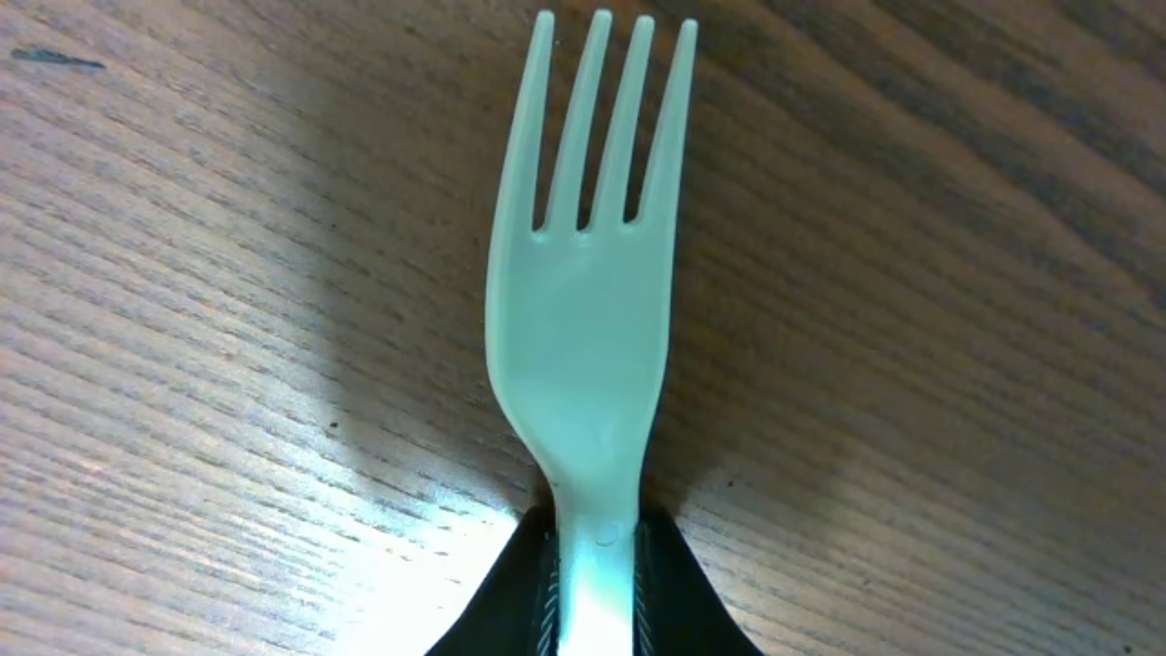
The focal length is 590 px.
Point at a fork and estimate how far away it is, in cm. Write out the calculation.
Location: (576, 281)
Opposite edges: (486, 324), (667, 340)
Apparent size = sqrt((667 - 486)**2 + (340 - 324)**2) = 182 px
Physical size ~ 2.6 cm
Distance from the camera = focal length * physical size / apparent size = 590 * 2.6 / 182 = 8.4 cm
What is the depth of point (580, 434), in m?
0.088
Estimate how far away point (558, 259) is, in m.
0.080
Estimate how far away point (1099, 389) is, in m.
0.092
